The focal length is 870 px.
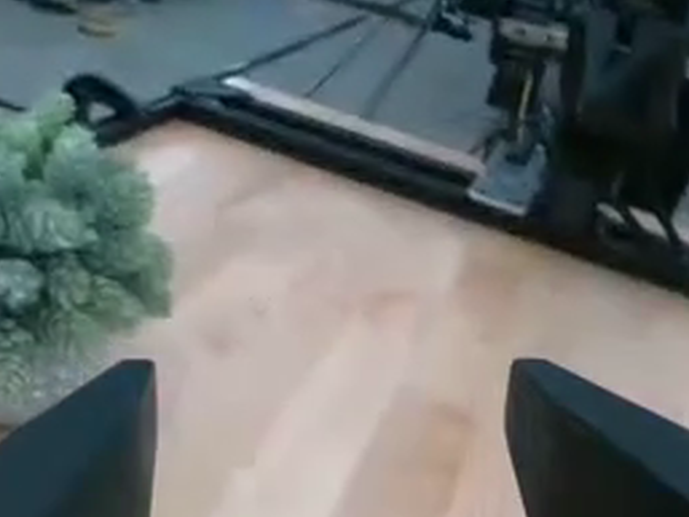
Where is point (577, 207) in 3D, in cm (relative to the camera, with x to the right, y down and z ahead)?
(19.0, -4.2, 73.8)

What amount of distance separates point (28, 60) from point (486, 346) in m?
3.081

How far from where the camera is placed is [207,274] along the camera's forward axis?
1.853 ft

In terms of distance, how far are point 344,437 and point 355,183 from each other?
35.6 cm

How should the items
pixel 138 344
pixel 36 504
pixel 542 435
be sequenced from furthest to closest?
pixel 138 344 > pixel 542 435 > pixel 36 504

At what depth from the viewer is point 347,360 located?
514 mm

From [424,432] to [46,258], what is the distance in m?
0.229

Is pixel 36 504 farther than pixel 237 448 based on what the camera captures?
No

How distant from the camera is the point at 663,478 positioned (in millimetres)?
76

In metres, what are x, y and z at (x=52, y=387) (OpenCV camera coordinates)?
(-0.129, 0.057, 0.372)

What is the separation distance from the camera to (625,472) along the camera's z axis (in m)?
0.081

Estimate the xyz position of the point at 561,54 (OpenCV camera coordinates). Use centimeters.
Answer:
(14.3, -13.6, 59.6)

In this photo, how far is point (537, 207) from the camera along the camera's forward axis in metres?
0.753

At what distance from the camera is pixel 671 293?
723 mm

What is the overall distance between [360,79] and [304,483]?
349.9cm

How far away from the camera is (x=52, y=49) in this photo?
3.399 metres

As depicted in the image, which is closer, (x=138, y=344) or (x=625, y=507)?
(x=625, y=507)

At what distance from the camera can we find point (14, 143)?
1.166ft

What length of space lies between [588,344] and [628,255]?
15.1 cm

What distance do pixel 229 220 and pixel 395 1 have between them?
4.571 metres

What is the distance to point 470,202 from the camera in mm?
756

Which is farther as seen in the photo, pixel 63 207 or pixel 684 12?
pixel 684 12

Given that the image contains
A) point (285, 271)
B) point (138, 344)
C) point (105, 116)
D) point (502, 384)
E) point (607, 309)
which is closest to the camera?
point (138, 344)
